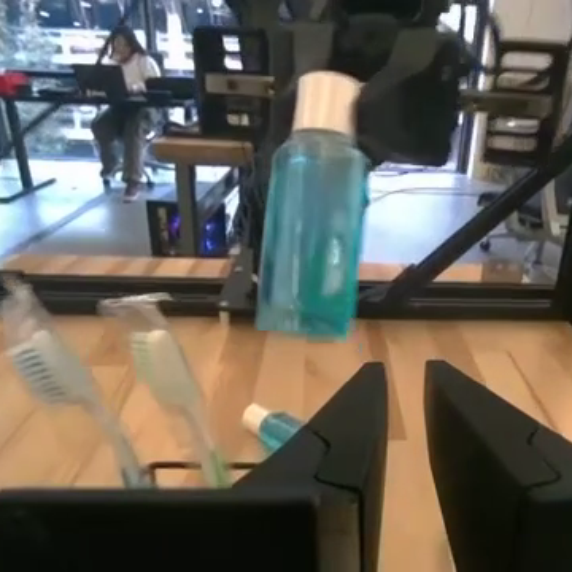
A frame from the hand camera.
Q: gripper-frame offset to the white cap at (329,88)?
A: The fingertips will meet the white cap at (329,88) after a gripper-frame move of 2.2 cm to the left, 6.1 cm up and 9.4 cm forward.
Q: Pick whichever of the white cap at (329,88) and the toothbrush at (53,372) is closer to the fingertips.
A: Looks like the white cap.
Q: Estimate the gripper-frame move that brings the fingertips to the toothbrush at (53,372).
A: Shift 11.7 cm to the left, 3.2 cm down and 5.9 cm forward.
